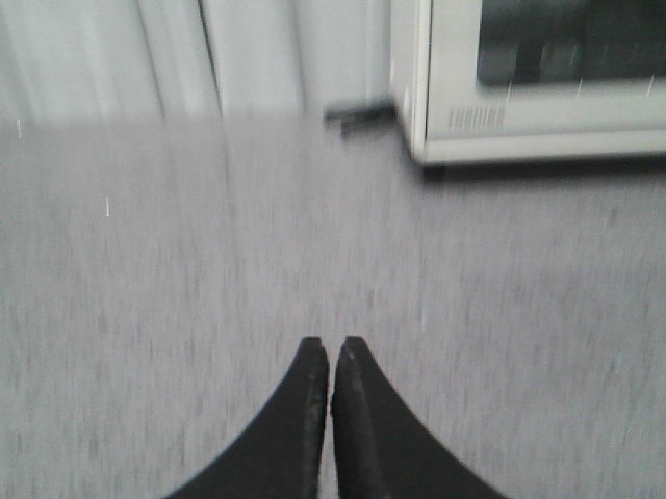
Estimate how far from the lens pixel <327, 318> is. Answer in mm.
roughly 272 millimeters
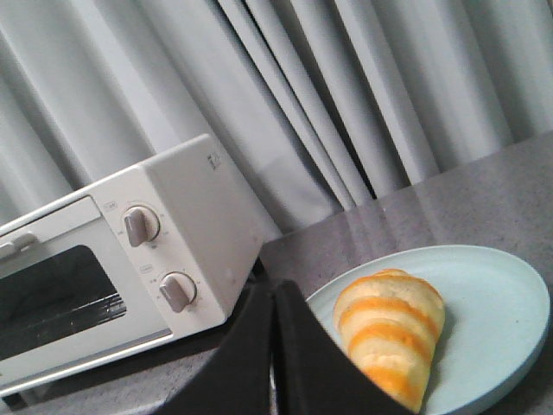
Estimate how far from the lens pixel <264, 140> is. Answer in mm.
roughly 712 millimeters
